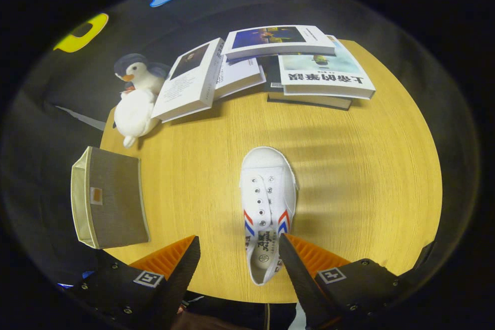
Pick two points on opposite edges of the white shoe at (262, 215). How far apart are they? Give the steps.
True span ~ 8.0 cm
Edges: (243, 217), (295, 213)
Apparent span = sqrt((295 - 243)**2 + (217 - 213)**2) = 52 px
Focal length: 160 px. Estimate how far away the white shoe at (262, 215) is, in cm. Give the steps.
Depth = focal length * true span / apparent span = 160 * 8.0 / 52 = 24.6 cm
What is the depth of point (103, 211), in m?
0.260
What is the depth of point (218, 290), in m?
0.291
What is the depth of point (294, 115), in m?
0.289
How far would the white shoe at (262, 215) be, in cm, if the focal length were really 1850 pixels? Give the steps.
Depth = focal length * true span / apparent span = 1850 * 8.0 / 52 = 284.6 cm
